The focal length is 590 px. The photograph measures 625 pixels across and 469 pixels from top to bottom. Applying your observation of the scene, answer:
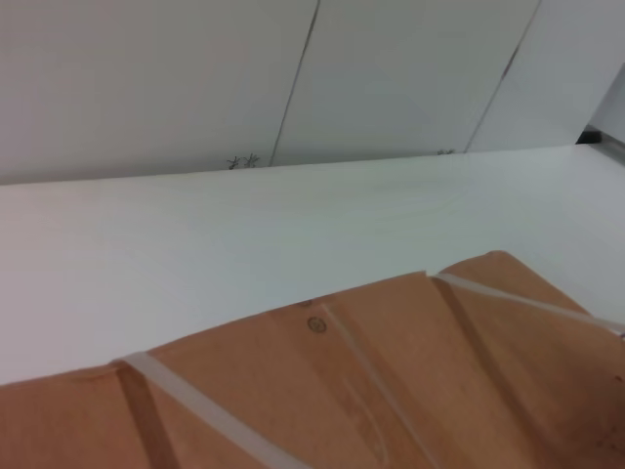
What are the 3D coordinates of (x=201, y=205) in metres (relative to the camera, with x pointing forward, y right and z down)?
(0.624, -0.109, -0.033)

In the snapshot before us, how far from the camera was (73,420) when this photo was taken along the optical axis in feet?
1.153

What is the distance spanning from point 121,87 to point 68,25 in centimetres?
7.8

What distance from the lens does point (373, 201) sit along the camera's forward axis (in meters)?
0.734

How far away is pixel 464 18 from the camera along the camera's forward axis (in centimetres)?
77.9

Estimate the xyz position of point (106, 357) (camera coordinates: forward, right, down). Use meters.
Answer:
(0.424, -0.141, 0.085)

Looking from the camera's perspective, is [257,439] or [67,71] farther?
[67,71]

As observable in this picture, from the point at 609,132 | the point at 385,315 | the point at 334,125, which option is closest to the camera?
the point at 385,315

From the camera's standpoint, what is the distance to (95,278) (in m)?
0.490

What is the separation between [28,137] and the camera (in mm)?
559

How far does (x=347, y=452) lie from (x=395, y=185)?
46.8 centimetres

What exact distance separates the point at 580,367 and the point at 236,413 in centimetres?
32.1

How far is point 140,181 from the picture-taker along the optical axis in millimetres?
632

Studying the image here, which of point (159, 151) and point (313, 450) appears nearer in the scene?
point (313, 450)

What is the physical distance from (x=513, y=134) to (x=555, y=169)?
9.1 cm

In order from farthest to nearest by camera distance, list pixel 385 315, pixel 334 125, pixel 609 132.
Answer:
pixel 609 132, pixel 334 125, pixel 385 315

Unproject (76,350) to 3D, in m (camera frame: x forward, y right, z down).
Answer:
(0.423, -0.162, 0.080)

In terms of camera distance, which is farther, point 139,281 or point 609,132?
point 609,132

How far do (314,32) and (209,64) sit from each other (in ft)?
0.424

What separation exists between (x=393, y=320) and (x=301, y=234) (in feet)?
0.519

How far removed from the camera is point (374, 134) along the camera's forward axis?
825 millimetres

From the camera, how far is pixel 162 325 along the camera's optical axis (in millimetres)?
464

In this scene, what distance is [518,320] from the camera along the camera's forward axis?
0.562 m
